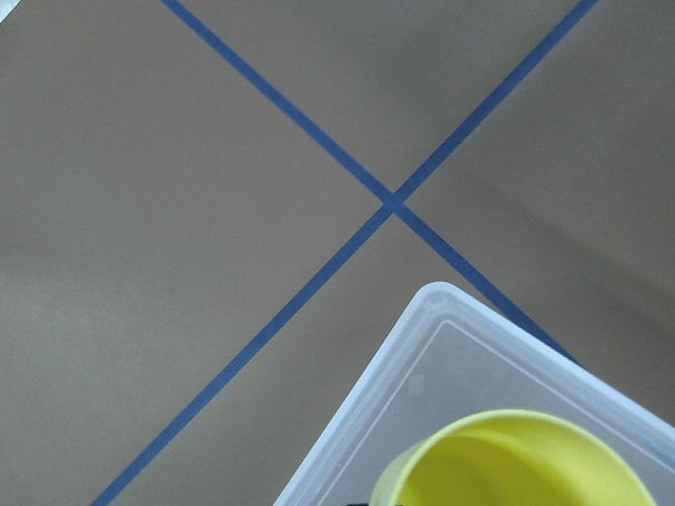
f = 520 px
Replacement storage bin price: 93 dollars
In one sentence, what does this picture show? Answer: A round yellow container sits in a translucent plastic box on a brownish-grey surface marked with crossing lines.
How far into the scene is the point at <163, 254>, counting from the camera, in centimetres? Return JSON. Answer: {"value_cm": 42.3}
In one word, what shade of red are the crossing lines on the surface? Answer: Blue
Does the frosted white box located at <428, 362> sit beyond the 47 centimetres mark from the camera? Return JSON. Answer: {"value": false}
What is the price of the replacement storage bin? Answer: 93 dollars
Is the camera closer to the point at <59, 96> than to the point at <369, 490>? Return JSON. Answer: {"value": false}
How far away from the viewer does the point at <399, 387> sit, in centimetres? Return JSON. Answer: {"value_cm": 36.6}
